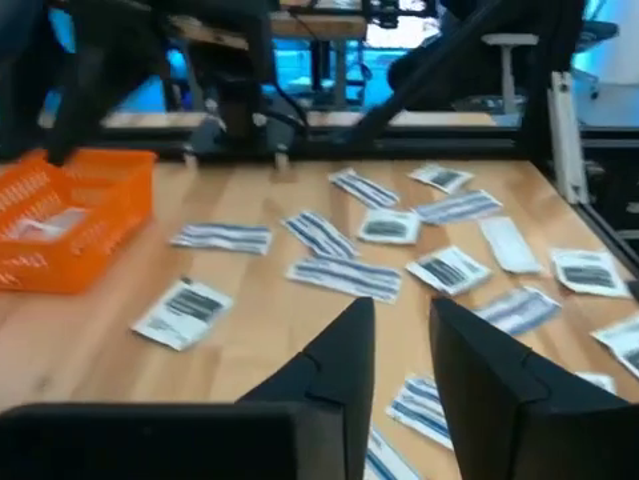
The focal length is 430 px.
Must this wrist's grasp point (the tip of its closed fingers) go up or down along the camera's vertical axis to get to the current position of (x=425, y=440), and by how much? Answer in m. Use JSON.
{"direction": "down", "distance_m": 0.090}

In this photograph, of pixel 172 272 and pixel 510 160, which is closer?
pixel 172 272

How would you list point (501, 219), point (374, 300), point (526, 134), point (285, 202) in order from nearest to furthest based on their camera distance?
point (374, 300) → point (501, 219) → point (285, 202) → point (526, 134)

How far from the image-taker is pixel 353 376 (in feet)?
0.21

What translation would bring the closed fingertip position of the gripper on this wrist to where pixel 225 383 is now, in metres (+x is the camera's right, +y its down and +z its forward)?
(-0.079, 0.068, 0.163)

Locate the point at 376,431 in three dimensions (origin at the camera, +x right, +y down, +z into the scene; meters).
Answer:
(0.032, 0.106, 0.236)

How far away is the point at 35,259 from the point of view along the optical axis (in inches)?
12.61

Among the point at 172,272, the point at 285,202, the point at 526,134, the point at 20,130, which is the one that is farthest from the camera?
the point at 526,134

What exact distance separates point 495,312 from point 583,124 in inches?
16.33

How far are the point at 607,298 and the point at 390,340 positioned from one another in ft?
0.59

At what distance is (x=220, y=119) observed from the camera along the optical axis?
53.1 cm

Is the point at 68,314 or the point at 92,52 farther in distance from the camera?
the point at 68,314

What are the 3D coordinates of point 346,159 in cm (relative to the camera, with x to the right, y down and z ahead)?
(3.6, -10.2, 54.7)

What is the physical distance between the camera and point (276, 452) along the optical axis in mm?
36

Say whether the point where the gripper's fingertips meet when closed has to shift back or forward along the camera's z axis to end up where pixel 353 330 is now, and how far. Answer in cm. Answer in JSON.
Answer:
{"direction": "back", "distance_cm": 2.4}

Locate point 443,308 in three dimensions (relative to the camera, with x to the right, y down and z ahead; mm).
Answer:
(28, 16, 95)

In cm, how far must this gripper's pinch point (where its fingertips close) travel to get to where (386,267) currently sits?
25.7

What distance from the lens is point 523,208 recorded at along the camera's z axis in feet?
1.42

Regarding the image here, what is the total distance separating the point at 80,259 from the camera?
335 mm

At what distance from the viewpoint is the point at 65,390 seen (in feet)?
0.90

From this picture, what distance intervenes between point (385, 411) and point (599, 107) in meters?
3.29

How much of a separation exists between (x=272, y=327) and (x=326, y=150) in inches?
11.58

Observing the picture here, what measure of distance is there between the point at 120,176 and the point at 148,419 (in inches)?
17.65

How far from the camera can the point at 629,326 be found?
287 millimetres

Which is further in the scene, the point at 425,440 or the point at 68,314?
the point at 68,314

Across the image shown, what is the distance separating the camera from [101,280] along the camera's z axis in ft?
1.19

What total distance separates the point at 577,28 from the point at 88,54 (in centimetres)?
47.1
